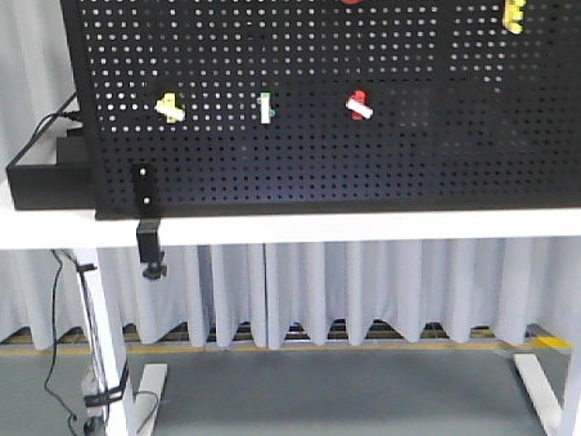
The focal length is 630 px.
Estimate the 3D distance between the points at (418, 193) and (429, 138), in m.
0.090
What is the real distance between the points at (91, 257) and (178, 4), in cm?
63.8
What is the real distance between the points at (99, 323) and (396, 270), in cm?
84.5
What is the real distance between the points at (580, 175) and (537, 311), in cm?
113.2
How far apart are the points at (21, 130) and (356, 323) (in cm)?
106.7
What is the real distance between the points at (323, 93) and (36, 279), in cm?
131.0
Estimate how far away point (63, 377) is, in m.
1.805
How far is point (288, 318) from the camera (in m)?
1.920
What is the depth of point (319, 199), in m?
0.940
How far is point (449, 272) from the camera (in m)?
1.839
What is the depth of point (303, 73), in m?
0.847
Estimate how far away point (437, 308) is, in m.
1.932
